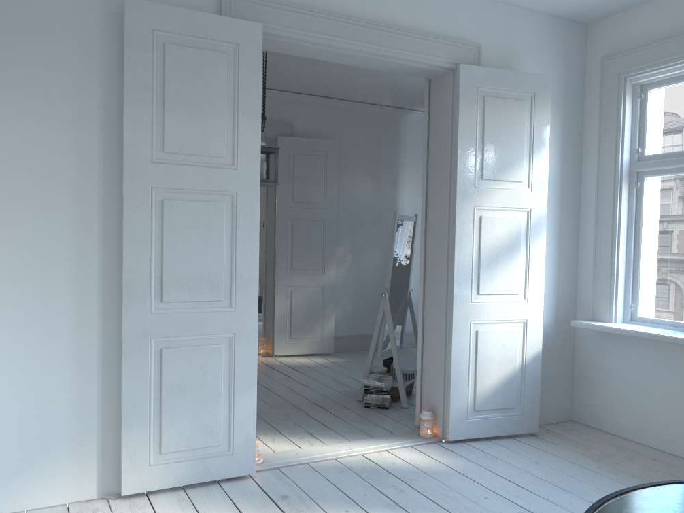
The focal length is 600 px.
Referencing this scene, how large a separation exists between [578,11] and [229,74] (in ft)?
8.11

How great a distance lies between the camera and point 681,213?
12.1ft

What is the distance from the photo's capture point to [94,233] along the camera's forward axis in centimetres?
282

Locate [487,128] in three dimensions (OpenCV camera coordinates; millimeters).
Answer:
(901, -793, 3756)

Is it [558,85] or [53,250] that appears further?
[558,85]

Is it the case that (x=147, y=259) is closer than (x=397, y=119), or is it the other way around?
(x=147, y=259)

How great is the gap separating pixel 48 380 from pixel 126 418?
1.28 ft

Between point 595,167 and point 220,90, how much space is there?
8.66ft

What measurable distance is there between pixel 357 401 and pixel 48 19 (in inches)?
129

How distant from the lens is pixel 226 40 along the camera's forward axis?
300cm

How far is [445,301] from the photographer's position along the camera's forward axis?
3.79 m

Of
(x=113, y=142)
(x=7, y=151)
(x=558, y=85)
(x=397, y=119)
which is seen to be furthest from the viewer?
(x=397, y=119)

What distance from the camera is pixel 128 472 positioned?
285 cm

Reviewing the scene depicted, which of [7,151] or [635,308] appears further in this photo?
[635,308]

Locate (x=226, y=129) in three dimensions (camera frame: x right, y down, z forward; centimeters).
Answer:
(-58, -63, 302)

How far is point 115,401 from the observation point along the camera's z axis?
288cm

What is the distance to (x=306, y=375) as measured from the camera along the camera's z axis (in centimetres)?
560

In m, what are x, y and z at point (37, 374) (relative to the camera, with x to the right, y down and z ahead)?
(-1.38, 0.54, 2.72)

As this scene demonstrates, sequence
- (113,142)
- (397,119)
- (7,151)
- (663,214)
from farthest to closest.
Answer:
(397,119), (663,214), (113,142), (7,151)

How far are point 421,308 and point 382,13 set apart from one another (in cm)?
185

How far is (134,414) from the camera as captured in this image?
2852 mm

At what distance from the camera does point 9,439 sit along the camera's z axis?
2679 mm

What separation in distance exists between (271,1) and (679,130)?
2.57 m
